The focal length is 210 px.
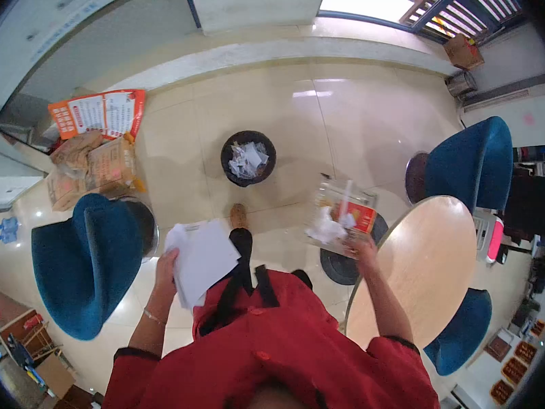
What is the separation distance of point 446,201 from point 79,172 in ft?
6.59

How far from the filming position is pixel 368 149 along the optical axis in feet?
4.15

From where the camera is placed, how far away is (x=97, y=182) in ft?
3.09

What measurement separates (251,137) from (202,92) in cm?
55.7

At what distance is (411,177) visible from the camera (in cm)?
127.4

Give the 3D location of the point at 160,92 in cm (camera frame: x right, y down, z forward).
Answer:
(-72.6, -72.9, 108.4)

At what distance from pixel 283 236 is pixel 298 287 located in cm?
79.4

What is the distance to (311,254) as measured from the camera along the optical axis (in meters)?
1.40

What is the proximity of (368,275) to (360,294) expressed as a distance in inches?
7.31

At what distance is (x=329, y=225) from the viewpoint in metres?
0.49

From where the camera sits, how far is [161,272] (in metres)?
0.40

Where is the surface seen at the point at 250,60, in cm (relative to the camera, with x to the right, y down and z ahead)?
(-13.0, -89.4, 107.7)

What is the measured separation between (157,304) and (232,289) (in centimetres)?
18.4

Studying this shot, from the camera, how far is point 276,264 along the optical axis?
130.2 cm

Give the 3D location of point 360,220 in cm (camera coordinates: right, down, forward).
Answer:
(22.4, 4.1, 50.0)

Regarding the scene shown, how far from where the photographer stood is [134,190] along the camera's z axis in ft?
3.63

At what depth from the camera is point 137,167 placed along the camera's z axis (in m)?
1.18

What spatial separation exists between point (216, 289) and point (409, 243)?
2.010ft
